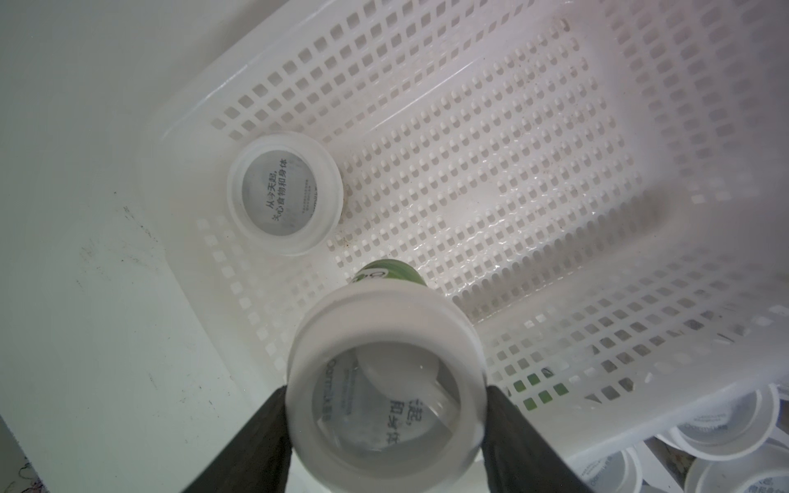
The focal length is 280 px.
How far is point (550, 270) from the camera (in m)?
0.235
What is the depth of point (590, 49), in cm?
21.4
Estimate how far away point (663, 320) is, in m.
0.174
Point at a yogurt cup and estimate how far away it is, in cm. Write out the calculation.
Pixel: (423, 413)
Edge pixels: (287, 378), (484, 374)
Span in pixels = sqrt((484 - 287)^2 + (378 - 374)^2) = 197 px
Real span ≈ 5.8 cm
Distance from the camera = focal length * real span / span in pixels = 280 * 5.8 / 197 = 8.2 cm
